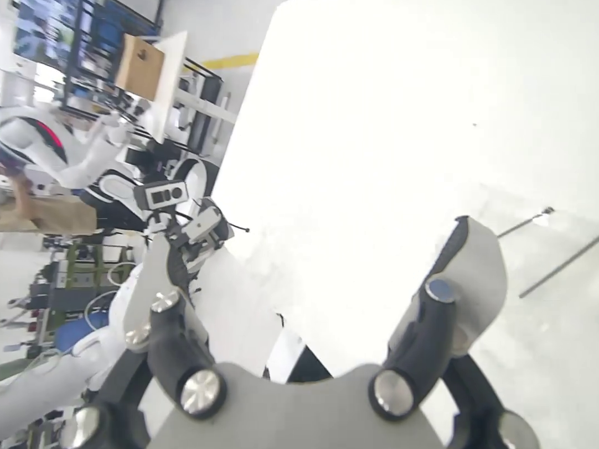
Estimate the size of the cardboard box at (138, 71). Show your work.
Physical size ≈ 28.8 cm
Endpoints: (133, 93), (146, 41)
Size in the image = √((146 - 133)² + (93 - 41)²) = 54 px
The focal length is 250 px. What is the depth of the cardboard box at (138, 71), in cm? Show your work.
Distance from the camera = focal length × physical size / size in the image = 250 × 28.8 / 54 = 133.3 cm
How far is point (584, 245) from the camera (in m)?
0.20
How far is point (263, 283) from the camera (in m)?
0.49
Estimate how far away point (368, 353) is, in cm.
31.8
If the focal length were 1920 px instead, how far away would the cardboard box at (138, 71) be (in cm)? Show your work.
Distance from the camera = focal length × physical size / size in the image = 1920 × 28.8 / 54 = 1024.0 cm
